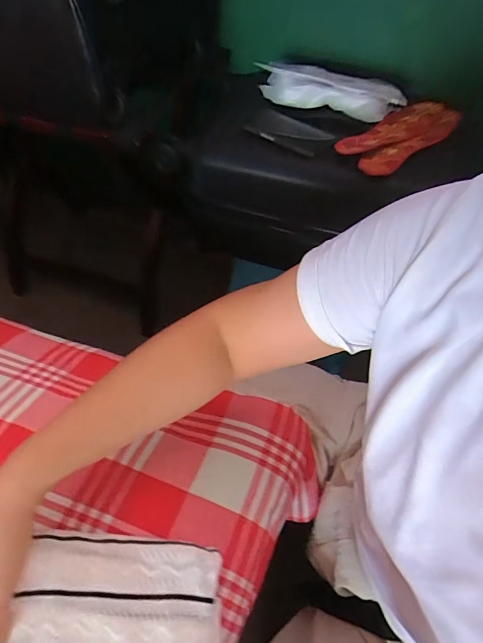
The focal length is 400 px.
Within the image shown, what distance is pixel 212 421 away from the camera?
466 millimetres

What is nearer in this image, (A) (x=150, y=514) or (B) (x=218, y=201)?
(A) (x=150, y=514)

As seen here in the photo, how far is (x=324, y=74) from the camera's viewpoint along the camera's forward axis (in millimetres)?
720

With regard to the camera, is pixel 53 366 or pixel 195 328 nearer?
pixel 195 328

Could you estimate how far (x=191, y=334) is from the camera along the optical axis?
1.226 feet

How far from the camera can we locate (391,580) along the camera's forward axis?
39.5 centimetres

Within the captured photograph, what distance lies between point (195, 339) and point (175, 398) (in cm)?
5.8

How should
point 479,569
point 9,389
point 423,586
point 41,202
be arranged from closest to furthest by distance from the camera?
point 479,569 < point 423,586 < point 9,389 < point 41,202

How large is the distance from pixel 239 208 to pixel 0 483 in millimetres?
560

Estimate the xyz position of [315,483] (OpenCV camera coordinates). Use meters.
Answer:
(0.095, 0.208, 0.516)

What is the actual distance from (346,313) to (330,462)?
333 millimetres

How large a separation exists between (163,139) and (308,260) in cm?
50.0

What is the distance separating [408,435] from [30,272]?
1.14m

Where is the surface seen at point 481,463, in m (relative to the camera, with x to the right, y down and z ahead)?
(0.146, 0.086, 0.245)

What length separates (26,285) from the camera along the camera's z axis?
117.5 cm

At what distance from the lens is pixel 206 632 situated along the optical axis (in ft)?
1.05

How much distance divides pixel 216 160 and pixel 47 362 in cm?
42.3

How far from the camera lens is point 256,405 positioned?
49.5 cm

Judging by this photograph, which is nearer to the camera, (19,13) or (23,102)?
(19,13)

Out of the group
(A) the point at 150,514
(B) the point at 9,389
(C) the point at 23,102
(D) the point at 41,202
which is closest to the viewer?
(A) the point at 150,514

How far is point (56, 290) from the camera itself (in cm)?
117.6

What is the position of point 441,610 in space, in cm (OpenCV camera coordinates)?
(14.1, 20.4, 28.3)

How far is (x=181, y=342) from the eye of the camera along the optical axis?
369mm
